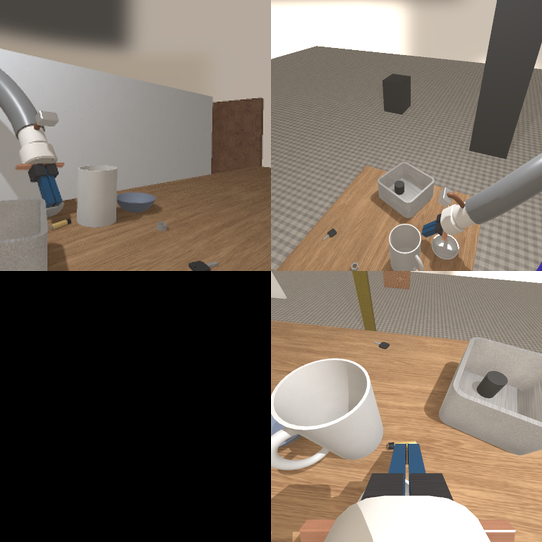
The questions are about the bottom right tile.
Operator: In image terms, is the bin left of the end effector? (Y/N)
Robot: N
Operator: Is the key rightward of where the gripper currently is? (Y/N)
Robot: N
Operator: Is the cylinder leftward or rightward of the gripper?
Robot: right
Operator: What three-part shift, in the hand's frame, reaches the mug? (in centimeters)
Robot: 11.5 cm to the left, 5.7 cm up and 2.4 cm forward
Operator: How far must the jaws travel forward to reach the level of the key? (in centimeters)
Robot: ~21.5 cm
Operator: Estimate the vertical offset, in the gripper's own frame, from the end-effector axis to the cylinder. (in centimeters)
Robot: 8.7 cm up
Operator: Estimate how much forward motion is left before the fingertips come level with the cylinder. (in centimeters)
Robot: ~8.6 cm
